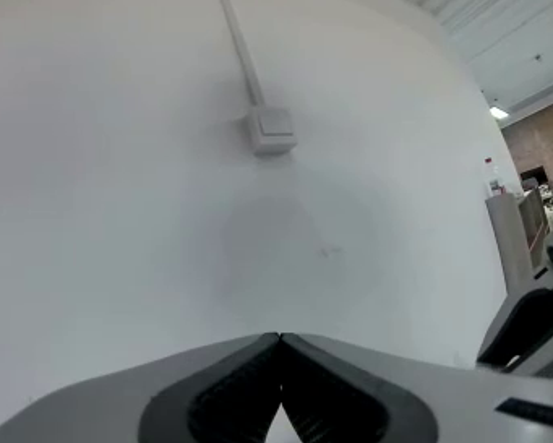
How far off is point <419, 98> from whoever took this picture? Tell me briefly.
Estimated at 813mm.
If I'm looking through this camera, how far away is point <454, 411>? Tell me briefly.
41mm.
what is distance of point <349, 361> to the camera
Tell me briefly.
Close to 79mm.
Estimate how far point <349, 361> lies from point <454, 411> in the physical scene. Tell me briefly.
That's roughly 41mm.
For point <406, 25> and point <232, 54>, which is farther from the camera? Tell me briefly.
Probably point <406, 25>.
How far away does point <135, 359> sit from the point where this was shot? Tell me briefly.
I'd say 307mm.
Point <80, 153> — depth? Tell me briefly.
330mm, roughly.
